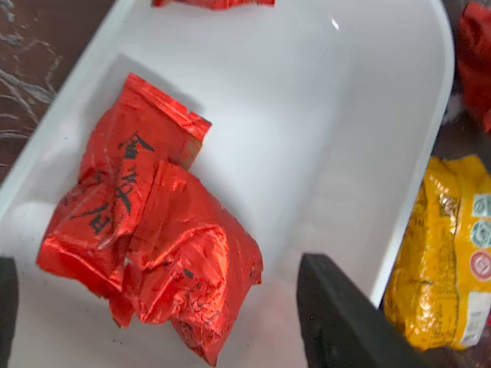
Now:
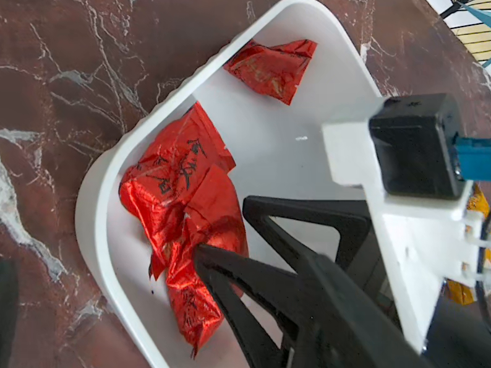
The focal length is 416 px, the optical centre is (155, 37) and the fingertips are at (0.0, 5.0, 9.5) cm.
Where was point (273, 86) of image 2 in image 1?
out of view
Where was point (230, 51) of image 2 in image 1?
out of view
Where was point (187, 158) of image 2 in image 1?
[122, 170]
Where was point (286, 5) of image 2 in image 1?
out of view
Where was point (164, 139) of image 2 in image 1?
[95, 146]
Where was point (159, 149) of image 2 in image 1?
[93, 161]
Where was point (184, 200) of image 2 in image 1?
[130, 229]
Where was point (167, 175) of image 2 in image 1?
[104, 201]
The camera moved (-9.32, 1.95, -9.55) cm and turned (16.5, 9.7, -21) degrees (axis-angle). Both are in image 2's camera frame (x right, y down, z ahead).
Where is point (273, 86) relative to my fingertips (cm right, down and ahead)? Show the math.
Match in image 1: out of view, so can't triangulate
Depth ≈ 33.7 cm
Right of the camera ≈ 9.5 cm
Down from the camera ≈ 3.8 cm
Offset = (right, down, depth) - fingertips = (9.5, 3.8, 33.7) - (0.0, 5.0, 9.5) = (9.5, -1.2, 24.2) cm
Between the fingers? no
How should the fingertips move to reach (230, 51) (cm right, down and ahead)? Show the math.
Match in image 1: out of view, so can't triangulate
Depth ≈ 25.8 cm
Right of the camera = (x - centre x) · depth / focal length = (230 - 155) · 25.8 / 416 = 4.7 cm
Down from the camera = (y - centre y) · depth / focal length = (51 - 37) · 25.8 / 416 = 0.9 cm
Offset = (right, down, depth) - fingertips = (4.7, 0.9, 25.8) - (0.0, 5.0, 9.5) = (4.7, -4.1, 16.3) cm
Between the fingers? no
